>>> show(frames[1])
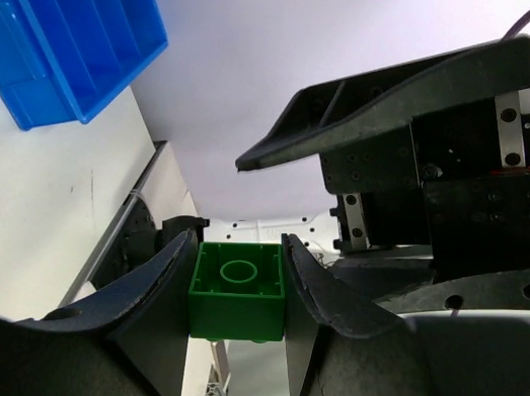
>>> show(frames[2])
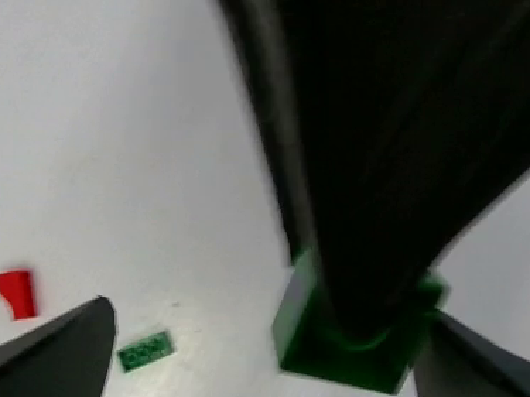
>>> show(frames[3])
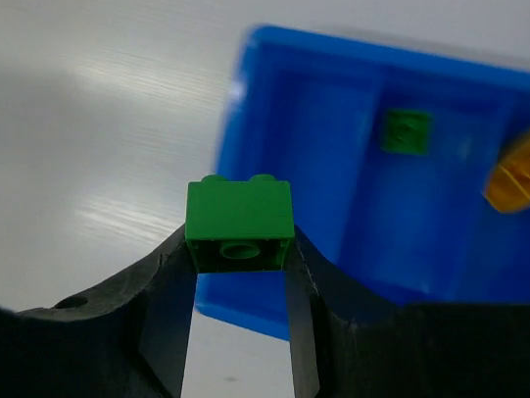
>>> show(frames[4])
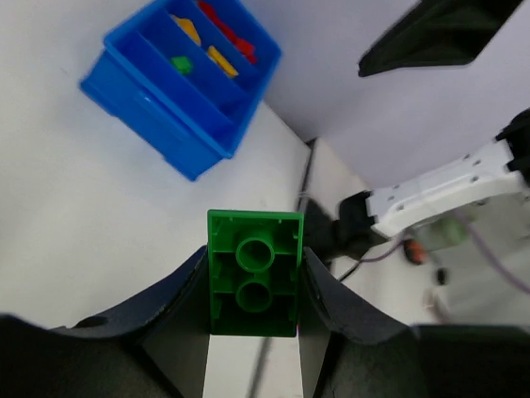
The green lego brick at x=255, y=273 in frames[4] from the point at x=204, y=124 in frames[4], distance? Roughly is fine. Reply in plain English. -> roughly 46 centimetres
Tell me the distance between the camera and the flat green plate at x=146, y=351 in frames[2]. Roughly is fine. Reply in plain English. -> I'd say 35 centimetres.
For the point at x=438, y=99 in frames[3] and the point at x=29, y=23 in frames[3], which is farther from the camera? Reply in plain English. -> The point at x=29, y=23 in frames[3] is farther.
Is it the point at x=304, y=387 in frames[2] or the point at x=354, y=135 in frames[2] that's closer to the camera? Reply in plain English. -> The point at x=354, y=135 in frames[2] is closer to the camera.
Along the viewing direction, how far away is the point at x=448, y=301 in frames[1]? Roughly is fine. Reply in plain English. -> That's 18 centimetres.
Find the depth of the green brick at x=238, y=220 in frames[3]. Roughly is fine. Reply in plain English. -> Its depth is about 13 centimetres.
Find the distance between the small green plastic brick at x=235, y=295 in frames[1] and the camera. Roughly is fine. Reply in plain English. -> The depth is 12 centimetres.
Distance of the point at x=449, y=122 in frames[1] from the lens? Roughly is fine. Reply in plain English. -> Close to 19 centimetres.
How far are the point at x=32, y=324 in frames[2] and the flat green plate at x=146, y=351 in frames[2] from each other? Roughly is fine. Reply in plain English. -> 8 centimetres
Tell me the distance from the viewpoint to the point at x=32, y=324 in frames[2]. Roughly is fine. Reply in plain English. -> It's 36 centimetres away.
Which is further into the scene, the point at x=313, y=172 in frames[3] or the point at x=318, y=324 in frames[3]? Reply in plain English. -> Probably the point at x=313, y=172 in frames[3].
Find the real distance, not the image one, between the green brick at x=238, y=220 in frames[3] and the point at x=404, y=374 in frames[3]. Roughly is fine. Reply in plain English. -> I'd say 9 centimetres.
